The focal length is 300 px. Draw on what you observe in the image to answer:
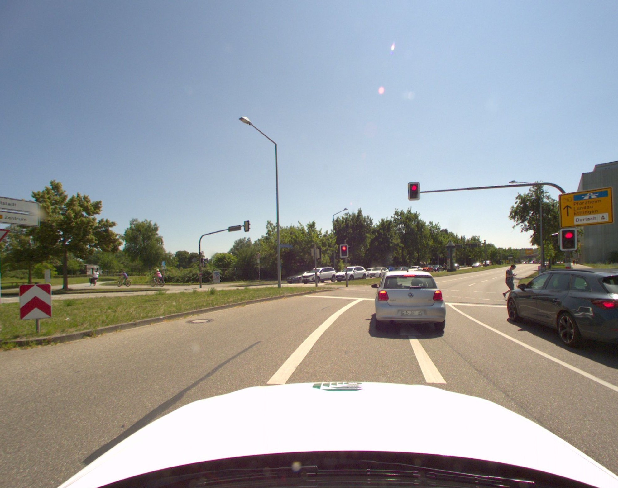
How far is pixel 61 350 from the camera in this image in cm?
688

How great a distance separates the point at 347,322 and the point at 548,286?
4.85 meters

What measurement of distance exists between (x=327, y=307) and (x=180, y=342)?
6171 millimetres

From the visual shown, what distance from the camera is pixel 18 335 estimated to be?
274 inches

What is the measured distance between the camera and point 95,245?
3203cm

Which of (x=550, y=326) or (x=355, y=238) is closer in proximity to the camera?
(x=550, y=326)

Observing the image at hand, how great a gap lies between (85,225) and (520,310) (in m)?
34.4

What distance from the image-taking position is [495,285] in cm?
2208

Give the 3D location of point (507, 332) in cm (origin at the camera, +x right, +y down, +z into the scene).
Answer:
(451, 198, 638)

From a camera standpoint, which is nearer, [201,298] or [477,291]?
[201,298]

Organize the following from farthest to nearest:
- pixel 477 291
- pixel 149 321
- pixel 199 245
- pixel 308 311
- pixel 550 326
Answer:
pixel 199 245
pixel 477 291
pixel 308 311
pixel 149 321
pixel 550 326

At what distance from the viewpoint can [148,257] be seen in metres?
58.6

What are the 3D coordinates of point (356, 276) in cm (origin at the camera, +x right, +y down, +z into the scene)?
(512, 343, 3204)

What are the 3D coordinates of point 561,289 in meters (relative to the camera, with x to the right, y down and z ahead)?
(5.03, 0.88, 5.58)

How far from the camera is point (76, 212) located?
2981 centimetres

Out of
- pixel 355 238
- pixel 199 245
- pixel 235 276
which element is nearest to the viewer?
pixel 199 245

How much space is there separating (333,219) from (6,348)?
46.3 metres

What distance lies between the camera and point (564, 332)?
17.4ft

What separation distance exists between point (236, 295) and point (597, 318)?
1389cm

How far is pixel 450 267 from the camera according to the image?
4819 cm

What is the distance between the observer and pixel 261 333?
23.8 ft

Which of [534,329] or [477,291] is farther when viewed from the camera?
[477,291]

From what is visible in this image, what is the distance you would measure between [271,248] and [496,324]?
124ft
